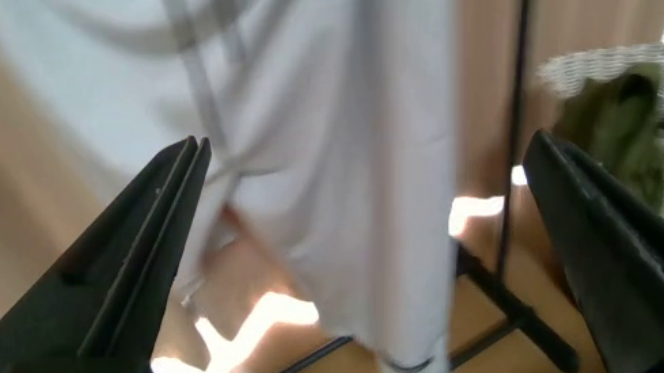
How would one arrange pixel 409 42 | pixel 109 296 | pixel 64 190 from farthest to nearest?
pixel 64 190
pixel 409 42
pixel 109 296

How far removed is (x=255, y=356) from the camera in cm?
90.7

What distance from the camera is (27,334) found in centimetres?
8.8

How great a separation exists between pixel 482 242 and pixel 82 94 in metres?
0.859

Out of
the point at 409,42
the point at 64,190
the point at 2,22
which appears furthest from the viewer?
the point at 64,190

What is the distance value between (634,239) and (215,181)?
38.7cm

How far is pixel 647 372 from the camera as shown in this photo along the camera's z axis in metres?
0.101

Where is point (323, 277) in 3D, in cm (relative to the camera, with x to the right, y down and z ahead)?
(-1.1, 11.8, 58.4)

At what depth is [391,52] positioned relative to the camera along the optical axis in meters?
0.303

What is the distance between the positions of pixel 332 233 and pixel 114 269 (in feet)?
1.345

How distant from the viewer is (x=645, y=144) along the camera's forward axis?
54.6 cm

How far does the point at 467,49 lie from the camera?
754 mm

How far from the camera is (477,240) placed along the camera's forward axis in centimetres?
101.6

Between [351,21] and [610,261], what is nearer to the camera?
[610,261]

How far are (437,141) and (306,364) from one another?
26.92 inches

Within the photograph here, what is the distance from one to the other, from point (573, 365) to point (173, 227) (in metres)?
0.894

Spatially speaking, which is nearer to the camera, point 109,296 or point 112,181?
point 109,296

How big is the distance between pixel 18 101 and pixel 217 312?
19.93 inches

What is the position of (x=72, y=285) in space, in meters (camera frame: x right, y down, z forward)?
(-0.058, 0.022, 0.099)

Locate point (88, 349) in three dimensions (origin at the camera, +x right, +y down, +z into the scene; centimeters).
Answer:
(-4.8, 3.2, 8.8)

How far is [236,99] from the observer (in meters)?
0.361

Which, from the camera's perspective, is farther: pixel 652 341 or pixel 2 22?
pixel 2 22

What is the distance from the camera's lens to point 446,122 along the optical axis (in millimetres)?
331
